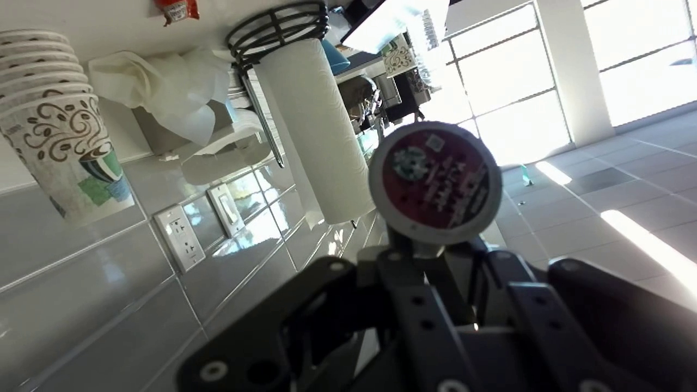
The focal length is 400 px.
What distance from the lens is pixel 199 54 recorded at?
0.55 m

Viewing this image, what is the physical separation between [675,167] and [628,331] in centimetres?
393.4

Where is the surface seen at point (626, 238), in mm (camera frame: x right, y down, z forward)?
(1770, 264, 2573)

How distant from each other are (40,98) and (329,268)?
14.58 inches

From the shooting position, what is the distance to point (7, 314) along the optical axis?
1.383 feet

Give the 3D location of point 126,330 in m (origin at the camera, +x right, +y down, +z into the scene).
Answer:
(-0.307, 0.182, 0.545)

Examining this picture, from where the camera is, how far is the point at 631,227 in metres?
2.64

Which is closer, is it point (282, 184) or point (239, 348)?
point (239, 348)

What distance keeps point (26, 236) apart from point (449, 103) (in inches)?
176.10

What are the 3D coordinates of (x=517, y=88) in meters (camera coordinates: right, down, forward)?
(1.773, -1.168, 4.283)

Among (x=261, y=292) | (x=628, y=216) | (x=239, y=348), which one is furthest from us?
(x=628, y=216)

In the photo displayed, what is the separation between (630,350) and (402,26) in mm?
791

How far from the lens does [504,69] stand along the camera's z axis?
13.971 feet

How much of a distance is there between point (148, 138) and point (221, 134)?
5.16 inches

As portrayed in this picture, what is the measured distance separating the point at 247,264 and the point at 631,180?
345.2cm

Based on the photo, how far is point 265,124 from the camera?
63.1 cm

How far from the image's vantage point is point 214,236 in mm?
771

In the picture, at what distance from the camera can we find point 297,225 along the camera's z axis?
3.726 ft

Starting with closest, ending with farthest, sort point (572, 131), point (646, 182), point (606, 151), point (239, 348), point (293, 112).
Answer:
point (239, 348) → point (293, 112) → point (646, 182) → point (606, 151) → point (572, 131)

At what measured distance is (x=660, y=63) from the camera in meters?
3.92

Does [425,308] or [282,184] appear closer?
[425,308]

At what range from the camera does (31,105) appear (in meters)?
0.35

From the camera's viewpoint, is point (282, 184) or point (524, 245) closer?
point (282, 184)
